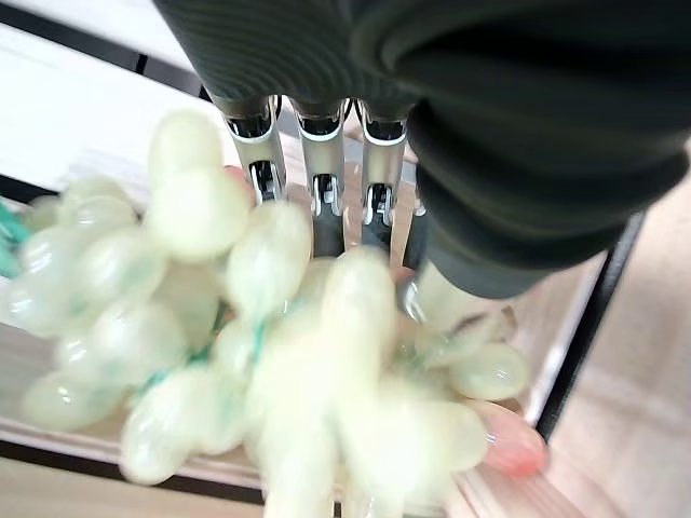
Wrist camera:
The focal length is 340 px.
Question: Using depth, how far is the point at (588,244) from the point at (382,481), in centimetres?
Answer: 9.3 cm

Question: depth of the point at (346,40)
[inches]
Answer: 2.6 in

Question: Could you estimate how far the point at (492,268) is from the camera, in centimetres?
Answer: 8.7 cm

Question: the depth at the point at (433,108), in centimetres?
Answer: 6.3 cm

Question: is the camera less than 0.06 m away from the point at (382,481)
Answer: no

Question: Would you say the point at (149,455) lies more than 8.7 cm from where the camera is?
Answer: yes

